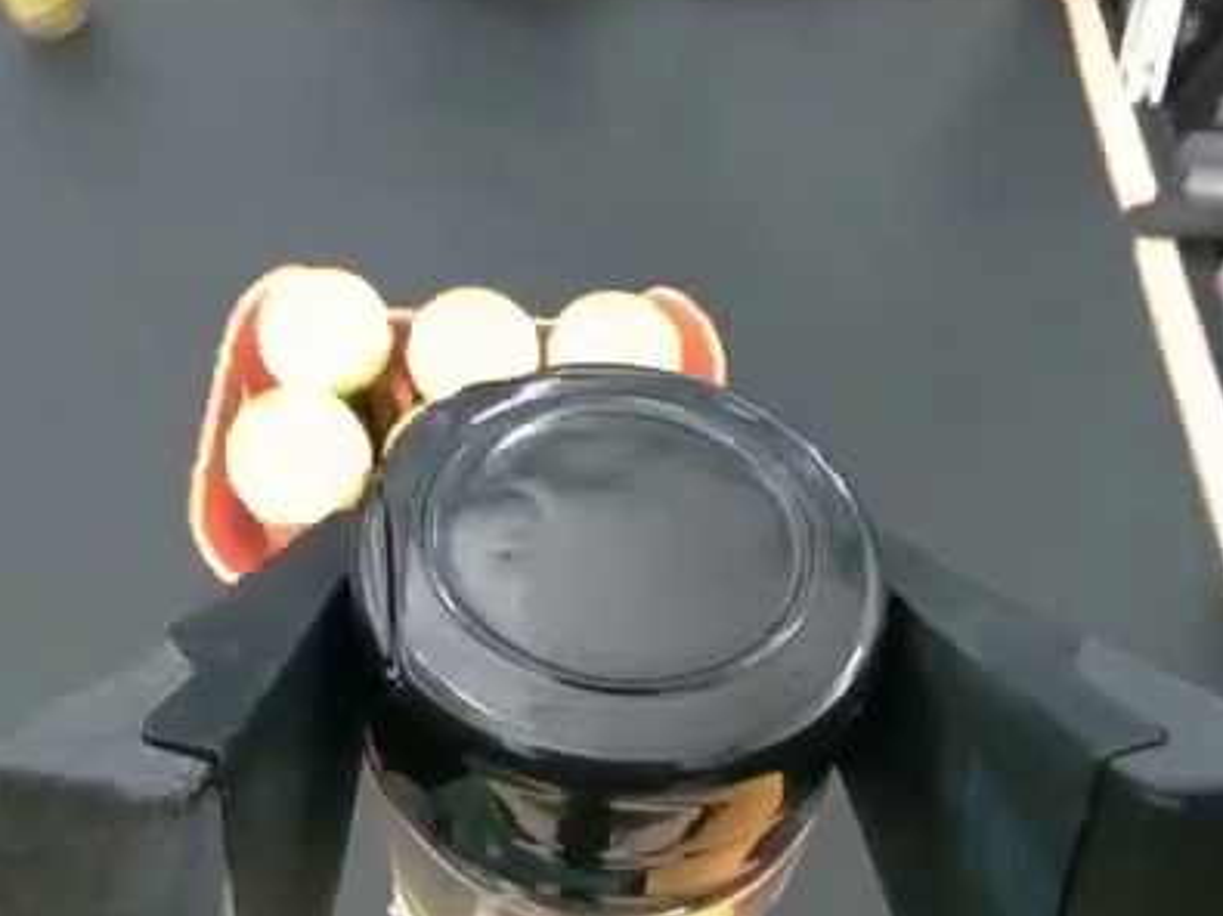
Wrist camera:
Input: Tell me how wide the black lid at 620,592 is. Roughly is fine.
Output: 0.04m.
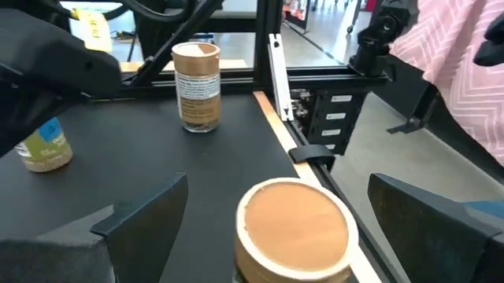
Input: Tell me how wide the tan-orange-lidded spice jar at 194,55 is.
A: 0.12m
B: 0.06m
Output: B
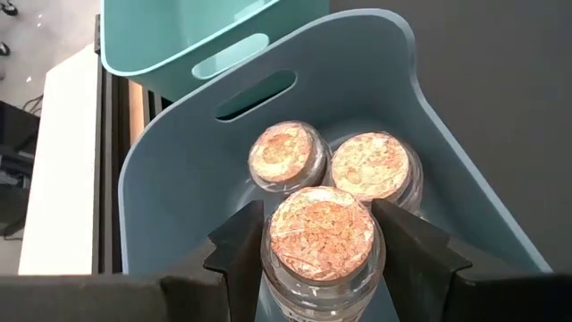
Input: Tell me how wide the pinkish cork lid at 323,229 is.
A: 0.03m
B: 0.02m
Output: A
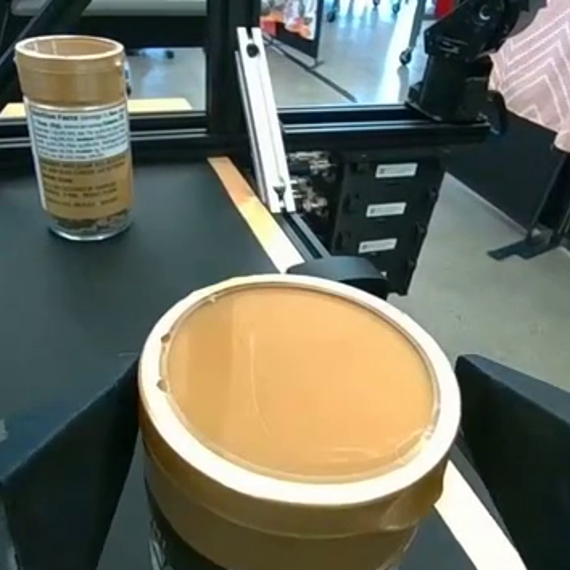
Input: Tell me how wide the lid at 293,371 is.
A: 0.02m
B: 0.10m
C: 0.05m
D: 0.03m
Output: C
